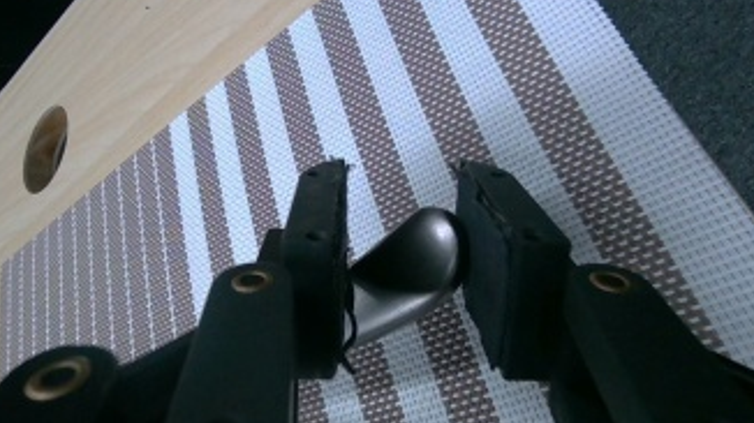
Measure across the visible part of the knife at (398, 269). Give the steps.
Physical size ≈ 1.6 cm
Edge pixels: (377, 244), (432, 310)
Size in the image = √((432 - 377)² + (310 - 244)²) = 86 px
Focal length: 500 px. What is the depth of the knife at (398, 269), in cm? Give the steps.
Distance from the camera = focal length · physical size / size in the image = 500 · 1.6 / 86 = 9.3 cm
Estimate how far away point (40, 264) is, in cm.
24.6
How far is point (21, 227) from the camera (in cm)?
26.9
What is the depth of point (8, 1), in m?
1.430
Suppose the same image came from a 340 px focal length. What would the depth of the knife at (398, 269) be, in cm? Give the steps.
Distance from the camera = focal length · physical size / size in the image = 340 · 1.6 / 86 = 6.3 cm
